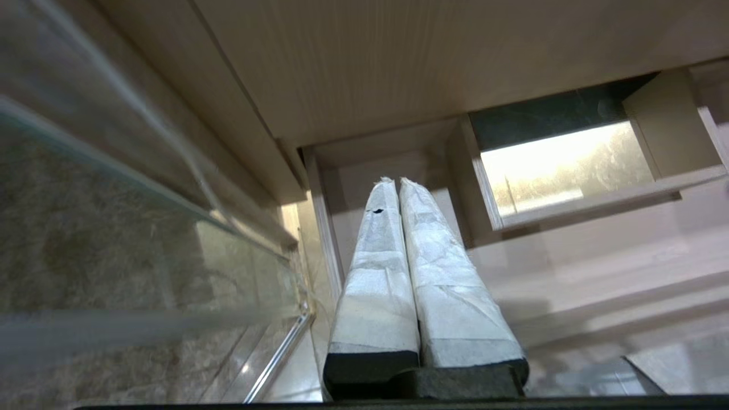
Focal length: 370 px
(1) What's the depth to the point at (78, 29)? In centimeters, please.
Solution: Close to 20.1 cm.
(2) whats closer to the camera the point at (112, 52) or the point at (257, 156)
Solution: The point at (112, 52), it seems.
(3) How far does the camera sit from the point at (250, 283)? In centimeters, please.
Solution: That's 51.1 cm.
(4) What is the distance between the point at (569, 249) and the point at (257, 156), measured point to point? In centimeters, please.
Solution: 55.7 cm or so.
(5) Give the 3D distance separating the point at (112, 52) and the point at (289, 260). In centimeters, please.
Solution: About 59.5 cm apart.
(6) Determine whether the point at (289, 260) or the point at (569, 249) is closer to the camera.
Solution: I'd say the point at (569, 249).
